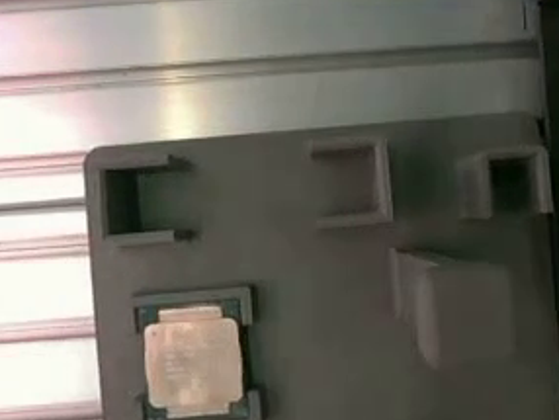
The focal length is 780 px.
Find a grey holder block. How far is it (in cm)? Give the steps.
Location: (442, 295)
Edge pixels: (452, 260), (452, 366)
Span in the image = 366 - 260 = 106 px
Physical span ≈ 3.1 cm
Depth = focal length · physical span / span in the image = 780 · 3.1 / 106 = 22.8 cm
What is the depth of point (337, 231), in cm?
36.5
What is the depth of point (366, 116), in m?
0.373
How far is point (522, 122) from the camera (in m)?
0.370
